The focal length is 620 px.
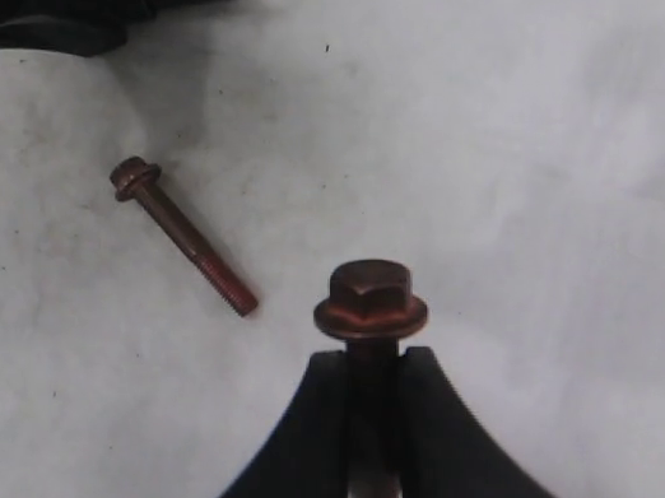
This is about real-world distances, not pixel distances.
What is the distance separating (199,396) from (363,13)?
15.6cm

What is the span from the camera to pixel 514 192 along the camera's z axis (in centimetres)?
22.5

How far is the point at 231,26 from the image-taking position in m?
0.239

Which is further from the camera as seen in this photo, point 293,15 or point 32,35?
point 293,15

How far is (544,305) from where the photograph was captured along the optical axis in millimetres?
222

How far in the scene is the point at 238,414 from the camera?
0.233 metres

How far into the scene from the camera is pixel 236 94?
238mm

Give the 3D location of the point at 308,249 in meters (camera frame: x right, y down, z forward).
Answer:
(-0.009, 0.000, 0.233)

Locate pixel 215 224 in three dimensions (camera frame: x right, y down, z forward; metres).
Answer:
(-0.044, -0.009, 0.237)

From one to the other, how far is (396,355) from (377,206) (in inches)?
5.14

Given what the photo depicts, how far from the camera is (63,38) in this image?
208 mm

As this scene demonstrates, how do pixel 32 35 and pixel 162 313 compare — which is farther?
pixel 162 313

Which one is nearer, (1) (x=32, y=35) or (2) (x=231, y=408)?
(1) (x=32, y=35)

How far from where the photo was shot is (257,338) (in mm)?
234

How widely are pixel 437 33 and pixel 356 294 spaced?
0.164 m

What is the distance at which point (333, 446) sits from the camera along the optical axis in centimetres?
8.7

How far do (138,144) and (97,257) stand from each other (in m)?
0.045

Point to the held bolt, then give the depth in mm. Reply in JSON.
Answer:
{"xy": [371, 299], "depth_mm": 97}
